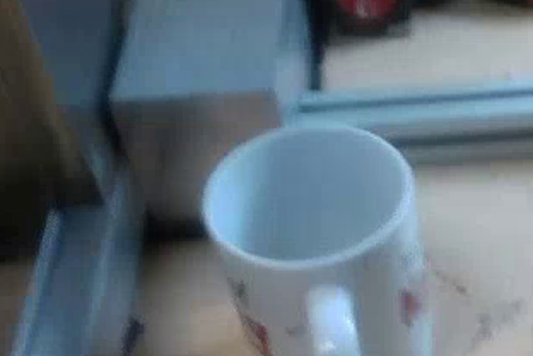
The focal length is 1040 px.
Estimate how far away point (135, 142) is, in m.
0.48
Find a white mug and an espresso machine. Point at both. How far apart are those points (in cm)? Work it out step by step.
White mug: at (311, 223), depth ~ 44.8 cm
Espresso machine: at (4, 211), depth ~ 46.6 cm
Offset in the image plane ~ 13.8 cm
Depth offset = 46.6 - 44.8 = 1.8 cm
Straight-line distance = sqrt(offset in the image plane**2 + depth offset**2) = sqrt(13.8**2 + 1.8**2) = 13.9 cm
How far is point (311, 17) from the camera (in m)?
0.60
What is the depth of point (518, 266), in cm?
50.0
